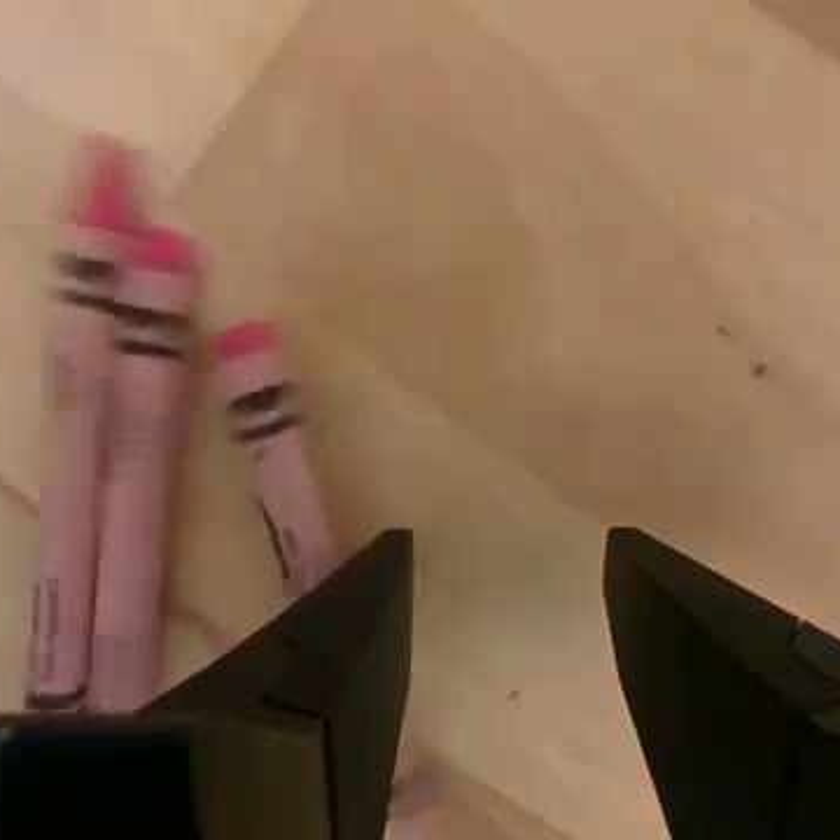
Q: gripper needs to line up with the pink-red crayon located at (152, 304). which way should it move sideways, left or right?
A: left
Q: Horizontally, is the gripper to the left or right of the pink crayon located at (80, 339) in the frame?
A: right
